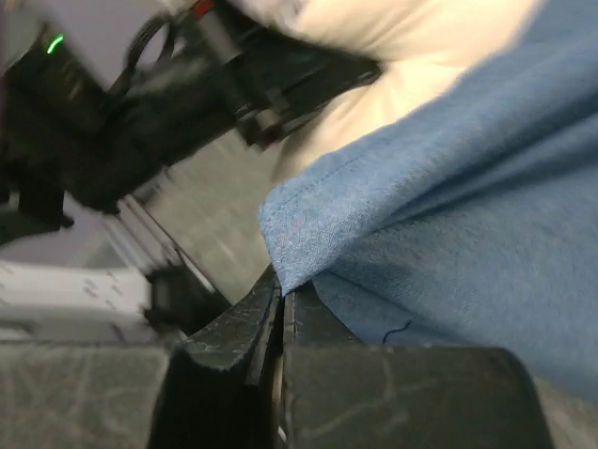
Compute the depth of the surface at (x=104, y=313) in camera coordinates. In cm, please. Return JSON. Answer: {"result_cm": 49.8}
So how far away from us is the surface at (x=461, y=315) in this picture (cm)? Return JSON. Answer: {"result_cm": 16.5}
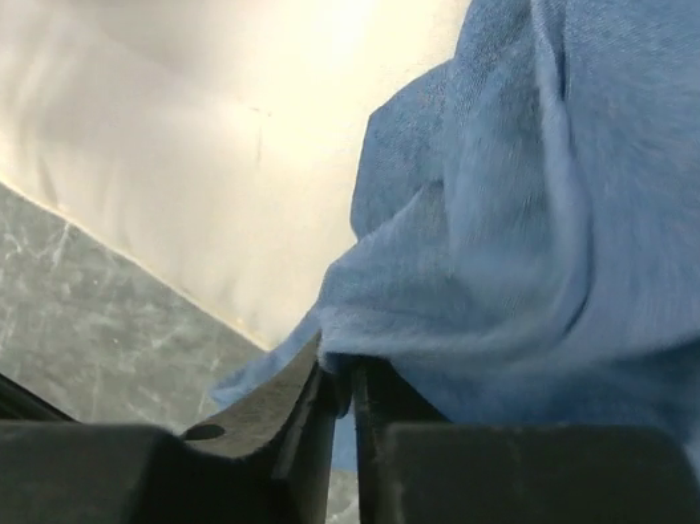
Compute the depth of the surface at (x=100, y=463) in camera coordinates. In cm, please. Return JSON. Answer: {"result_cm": 3.2}
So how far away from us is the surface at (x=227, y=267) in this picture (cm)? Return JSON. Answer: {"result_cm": 20.7}
